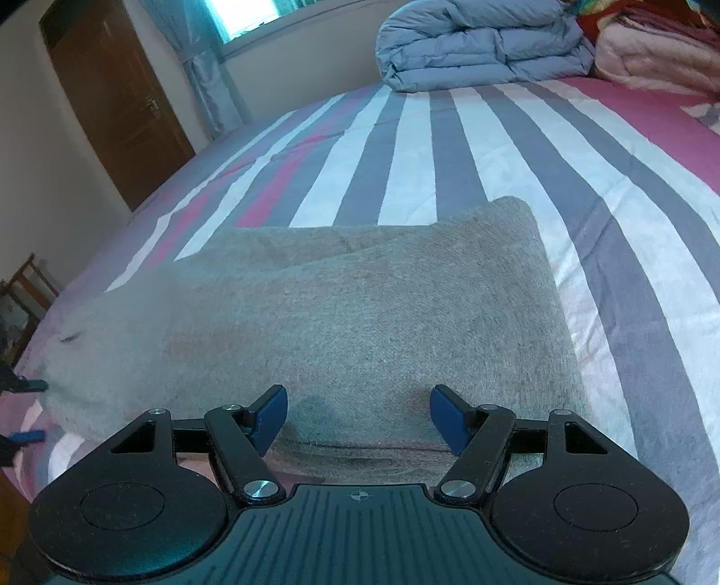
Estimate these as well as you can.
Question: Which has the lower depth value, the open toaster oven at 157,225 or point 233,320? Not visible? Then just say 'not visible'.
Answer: not visible

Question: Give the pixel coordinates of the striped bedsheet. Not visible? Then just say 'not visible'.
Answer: 495,149

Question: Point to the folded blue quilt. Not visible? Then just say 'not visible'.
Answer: 480,40

